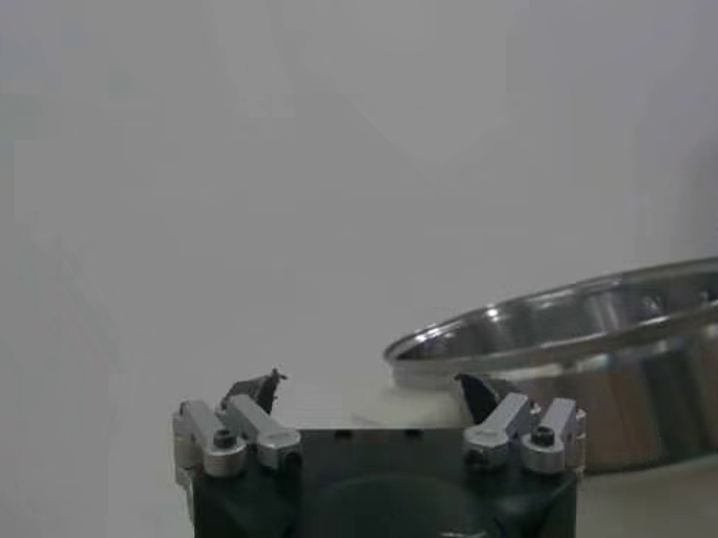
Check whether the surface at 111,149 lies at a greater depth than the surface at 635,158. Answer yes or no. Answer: No
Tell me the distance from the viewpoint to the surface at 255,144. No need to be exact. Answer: 0.67 meters
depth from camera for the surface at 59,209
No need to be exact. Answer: 0.61 meters
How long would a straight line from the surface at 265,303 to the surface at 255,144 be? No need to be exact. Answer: 0.22 meters
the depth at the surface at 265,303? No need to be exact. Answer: 0.67 meters
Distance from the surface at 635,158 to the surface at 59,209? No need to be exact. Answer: 0.90 meters
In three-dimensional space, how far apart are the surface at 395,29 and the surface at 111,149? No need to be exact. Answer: 0.44 meters
